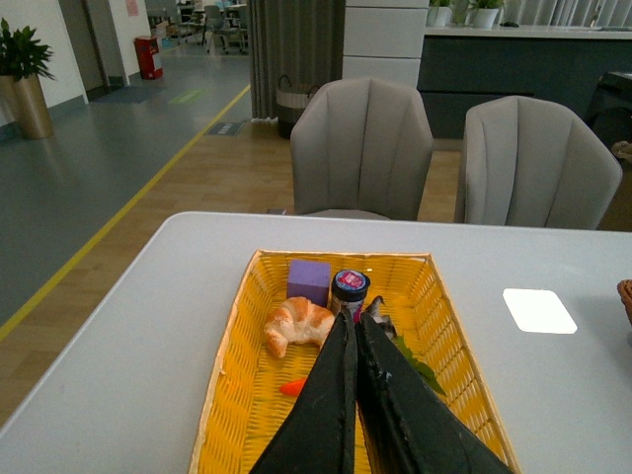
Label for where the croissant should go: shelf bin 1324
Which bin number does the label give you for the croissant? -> The label gives bin number 1324 for the croissant.
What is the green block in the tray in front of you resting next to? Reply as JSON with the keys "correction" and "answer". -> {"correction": "The block is purple, not green.", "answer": "It is next to a dark jar-like item and a croissant."}
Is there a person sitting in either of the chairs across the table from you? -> No, both are empty.
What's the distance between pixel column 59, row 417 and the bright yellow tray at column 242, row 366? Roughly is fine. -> approximately 9 inches
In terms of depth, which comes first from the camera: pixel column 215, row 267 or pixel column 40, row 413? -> pixel column 40, row 413
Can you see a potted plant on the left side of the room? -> Yes, there is one.
